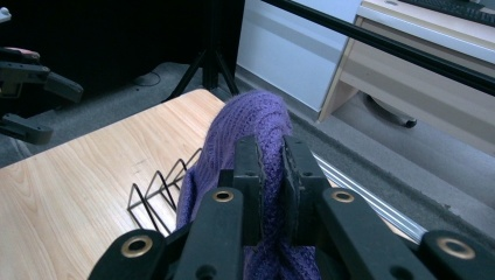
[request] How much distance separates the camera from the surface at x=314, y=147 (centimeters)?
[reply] 147.9
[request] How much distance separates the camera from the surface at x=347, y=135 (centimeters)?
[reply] 157.8
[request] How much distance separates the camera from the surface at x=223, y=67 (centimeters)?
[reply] 155.5
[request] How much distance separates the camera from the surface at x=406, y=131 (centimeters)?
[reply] 167.7
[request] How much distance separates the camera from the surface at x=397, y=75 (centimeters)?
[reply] 122.7
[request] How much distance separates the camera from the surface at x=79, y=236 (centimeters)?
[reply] 41.5
